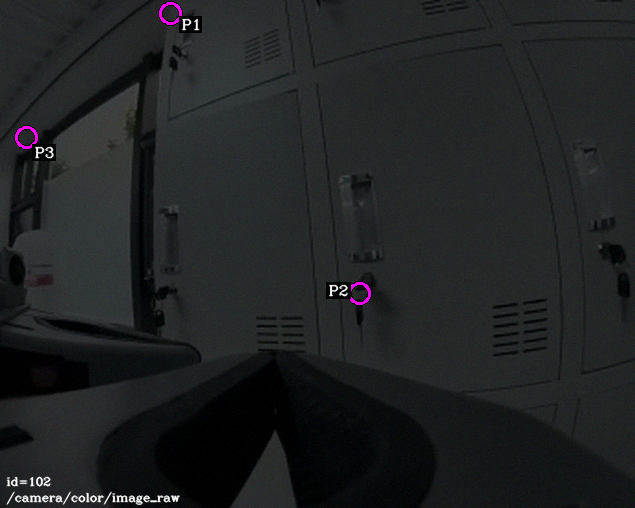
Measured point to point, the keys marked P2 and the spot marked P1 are 0.715 metres apart.
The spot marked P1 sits 0.435 metres from the camera.
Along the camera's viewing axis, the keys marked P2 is 0.335 metres out.
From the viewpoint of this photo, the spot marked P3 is 1.859 metres away.
